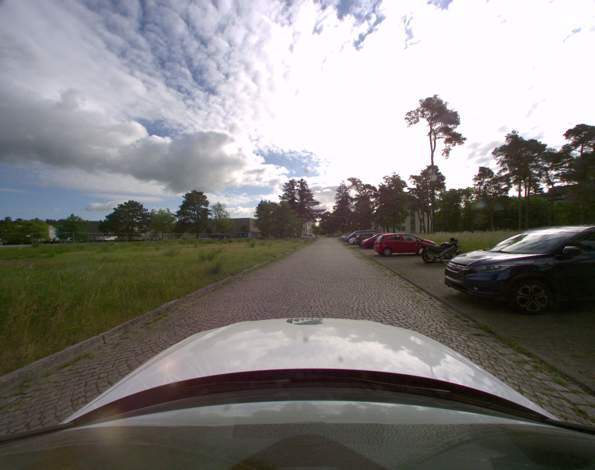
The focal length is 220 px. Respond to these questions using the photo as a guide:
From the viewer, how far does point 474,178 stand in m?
70.8

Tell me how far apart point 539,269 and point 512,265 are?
0.47m

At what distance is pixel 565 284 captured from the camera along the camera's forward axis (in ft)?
13.3

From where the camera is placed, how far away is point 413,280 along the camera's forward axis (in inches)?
276

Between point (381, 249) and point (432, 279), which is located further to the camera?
point (381, 249)

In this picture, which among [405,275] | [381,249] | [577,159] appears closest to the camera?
[405,275]

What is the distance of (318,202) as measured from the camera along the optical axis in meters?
79.2

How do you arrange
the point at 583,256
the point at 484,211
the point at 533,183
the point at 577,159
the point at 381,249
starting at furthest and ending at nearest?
1. the point at 484,211
2. the point at 533,183
3. the point at 577,159
4. the point at 381,249
5. the point at 583,256

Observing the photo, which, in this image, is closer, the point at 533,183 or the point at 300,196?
the point at 533,183

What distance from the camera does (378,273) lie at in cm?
829

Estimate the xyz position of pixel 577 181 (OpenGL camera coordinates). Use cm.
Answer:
(5343, 993, -4305)

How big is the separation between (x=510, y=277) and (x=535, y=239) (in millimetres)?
1601

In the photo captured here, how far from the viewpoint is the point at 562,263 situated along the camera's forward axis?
159 inches

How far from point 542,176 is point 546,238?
59.6m

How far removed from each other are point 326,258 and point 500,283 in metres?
9.25

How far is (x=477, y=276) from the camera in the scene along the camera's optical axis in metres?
4.44

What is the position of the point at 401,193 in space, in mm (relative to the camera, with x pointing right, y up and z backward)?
(30276, 12085, -67678)

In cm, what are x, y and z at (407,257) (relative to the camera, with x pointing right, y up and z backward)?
(631, -139, -1329)

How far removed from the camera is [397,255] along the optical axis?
572 inches

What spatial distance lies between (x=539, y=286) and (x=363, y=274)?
440 cm

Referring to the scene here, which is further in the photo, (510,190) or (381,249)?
(510,190)

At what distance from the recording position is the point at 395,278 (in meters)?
7.60

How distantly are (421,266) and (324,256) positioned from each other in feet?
19.8
